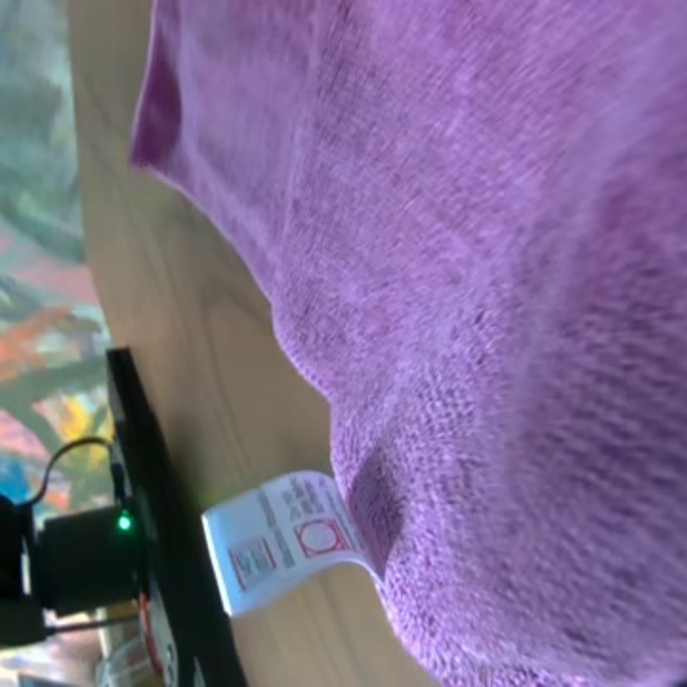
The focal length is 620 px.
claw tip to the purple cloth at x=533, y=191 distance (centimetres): 7.0
